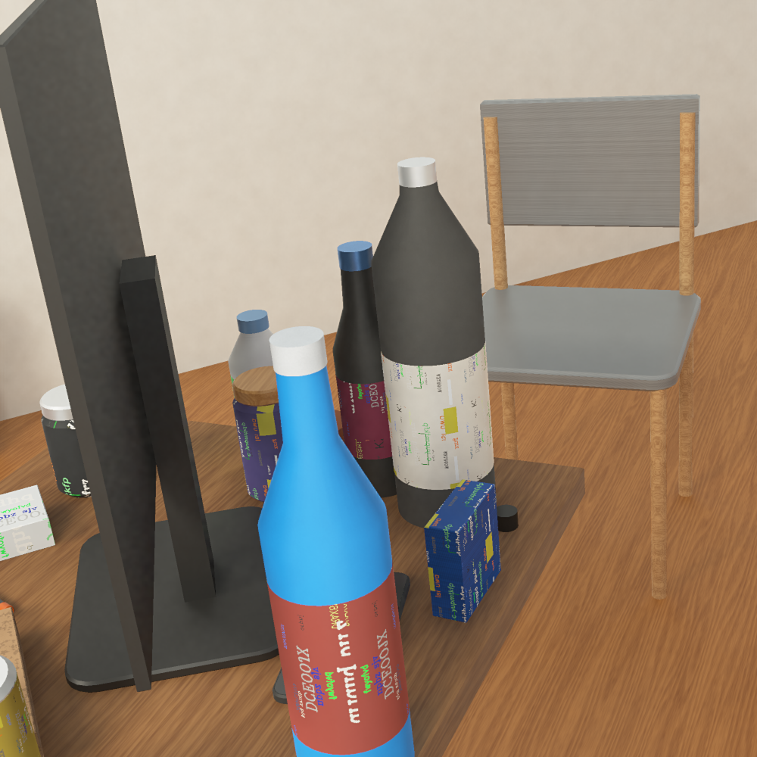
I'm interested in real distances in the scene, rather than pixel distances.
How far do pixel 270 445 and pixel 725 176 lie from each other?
330.1 centimetres

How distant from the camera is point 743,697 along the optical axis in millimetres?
1937

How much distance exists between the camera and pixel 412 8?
131.14 inches

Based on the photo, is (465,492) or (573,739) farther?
(573,739)

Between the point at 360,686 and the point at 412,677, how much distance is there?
148mm

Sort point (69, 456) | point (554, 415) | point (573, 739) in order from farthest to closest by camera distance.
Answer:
1. point (554, 415)
2. point (573, 739)
3. point (69, 456)

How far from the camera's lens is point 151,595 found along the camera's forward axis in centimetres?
72.7

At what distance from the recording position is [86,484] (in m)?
1.121

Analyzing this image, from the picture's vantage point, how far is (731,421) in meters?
2.807

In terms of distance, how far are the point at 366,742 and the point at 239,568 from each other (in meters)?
0.287

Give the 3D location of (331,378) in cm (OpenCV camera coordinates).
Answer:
(-12.9, -0.1, 327.4)

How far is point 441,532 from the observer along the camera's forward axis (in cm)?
86.5

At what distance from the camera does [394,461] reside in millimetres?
1024

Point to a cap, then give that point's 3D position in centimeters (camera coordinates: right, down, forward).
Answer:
(507, 518), at (10.9, 11.8, 99.5)

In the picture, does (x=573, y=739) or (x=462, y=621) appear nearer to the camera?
(x=462, y=621)

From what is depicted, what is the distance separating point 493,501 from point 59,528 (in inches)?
16.53

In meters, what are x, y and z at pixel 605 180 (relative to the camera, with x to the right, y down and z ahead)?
(0.444, -0.387, 2.303)

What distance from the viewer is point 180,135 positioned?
3179 millimetres
